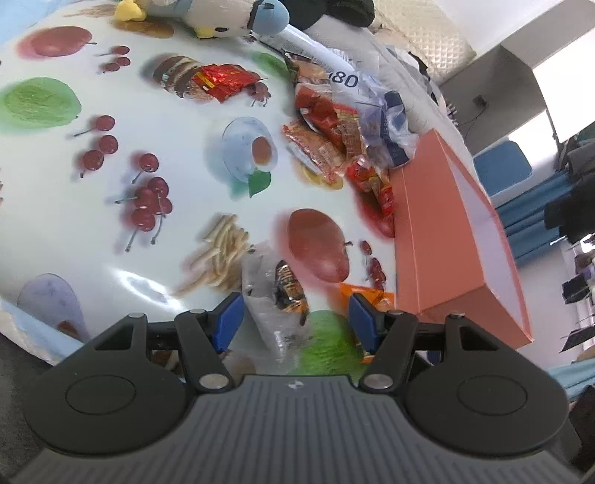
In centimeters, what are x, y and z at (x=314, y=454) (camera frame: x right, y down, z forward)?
(0.3, 4.0, 3.9)

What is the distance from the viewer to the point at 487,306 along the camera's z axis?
261mm

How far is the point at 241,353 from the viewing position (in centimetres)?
18.2

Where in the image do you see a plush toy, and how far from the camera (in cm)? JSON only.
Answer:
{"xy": [208, 18], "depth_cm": 28.8}

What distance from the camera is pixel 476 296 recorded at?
0.251 m

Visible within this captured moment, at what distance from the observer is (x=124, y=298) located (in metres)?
0.148

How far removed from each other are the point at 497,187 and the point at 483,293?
5.604ft

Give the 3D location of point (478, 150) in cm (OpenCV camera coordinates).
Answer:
(133.3, -62.0, 167.1)

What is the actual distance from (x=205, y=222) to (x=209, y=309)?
0.229 feet

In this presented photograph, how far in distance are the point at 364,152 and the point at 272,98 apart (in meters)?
0.176

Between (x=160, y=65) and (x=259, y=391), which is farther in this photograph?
(x=160, y=65)

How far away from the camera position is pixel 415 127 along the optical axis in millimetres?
717

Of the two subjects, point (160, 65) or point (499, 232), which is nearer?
point (160, 65)

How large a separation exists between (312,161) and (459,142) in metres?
0.919

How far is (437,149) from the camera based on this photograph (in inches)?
16.01

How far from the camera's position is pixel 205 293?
0.605 feet

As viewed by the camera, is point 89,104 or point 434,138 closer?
point 89,104

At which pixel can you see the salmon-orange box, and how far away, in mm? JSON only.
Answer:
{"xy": [446, 238], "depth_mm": 312}

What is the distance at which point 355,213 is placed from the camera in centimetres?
35.8

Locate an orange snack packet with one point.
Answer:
[367, 293]
